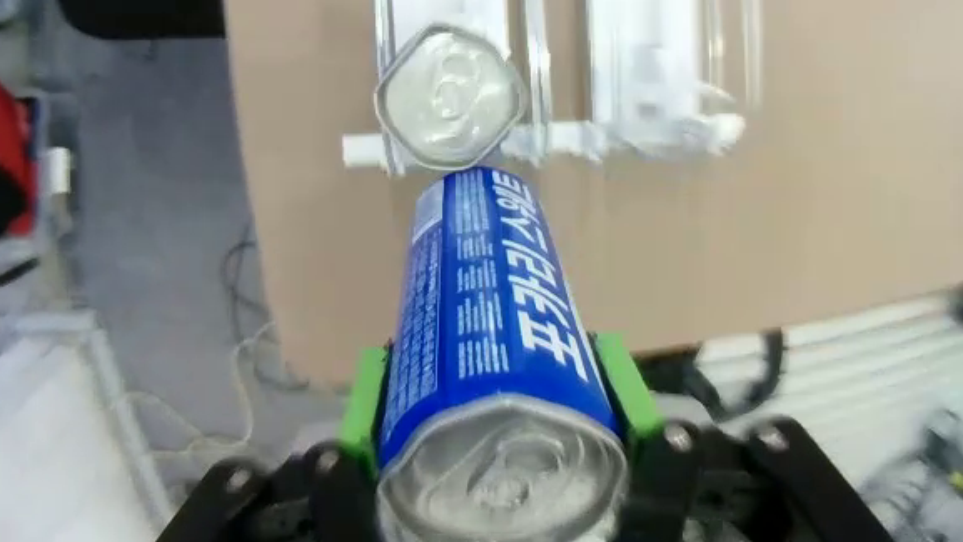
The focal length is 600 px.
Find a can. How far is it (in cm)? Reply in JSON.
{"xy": [504, 474], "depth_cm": 10.6}
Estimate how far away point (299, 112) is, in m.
0.35
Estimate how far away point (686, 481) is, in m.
0.09
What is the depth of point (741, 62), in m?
0.35
